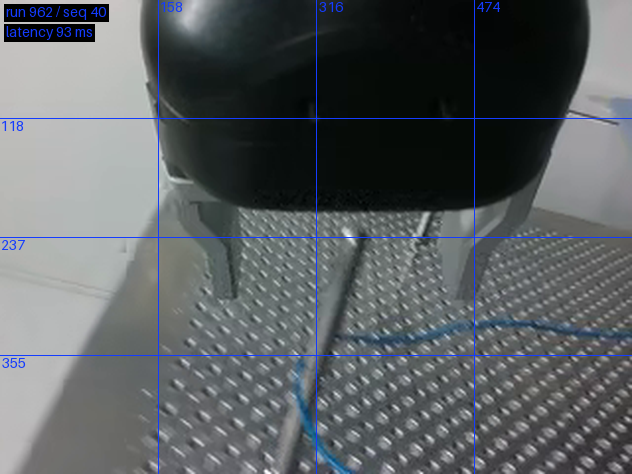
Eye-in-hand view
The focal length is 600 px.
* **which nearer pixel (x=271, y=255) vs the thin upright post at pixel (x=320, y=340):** thin upright post at pixel (x=320, y=340)
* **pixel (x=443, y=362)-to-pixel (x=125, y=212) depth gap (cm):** 85.4
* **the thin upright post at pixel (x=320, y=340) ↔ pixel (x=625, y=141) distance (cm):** 113.9
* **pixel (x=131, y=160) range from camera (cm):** 123.8
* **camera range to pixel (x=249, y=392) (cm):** 37.4
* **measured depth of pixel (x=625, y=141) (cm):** 121.1
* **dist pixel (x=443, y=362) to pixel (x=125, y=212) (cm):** 100.6
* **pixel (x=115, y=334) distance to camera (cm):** 38.7
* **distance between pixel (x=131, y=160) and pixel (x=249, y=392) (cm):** 96.3
